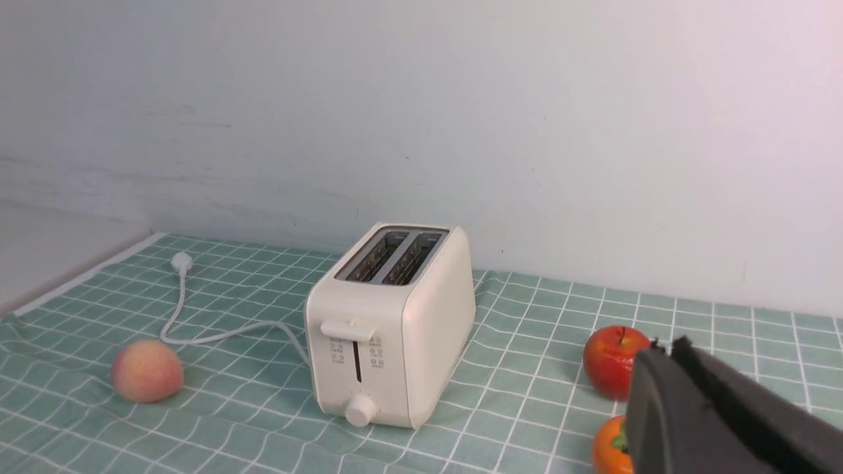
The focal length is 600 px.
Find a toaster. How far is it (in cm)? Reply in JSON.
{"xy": [388, 329], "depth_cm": 58.9}
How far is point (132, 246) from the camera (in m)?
1.237
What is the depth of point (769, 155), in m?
0.759
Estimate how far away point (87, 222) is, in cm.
135.5
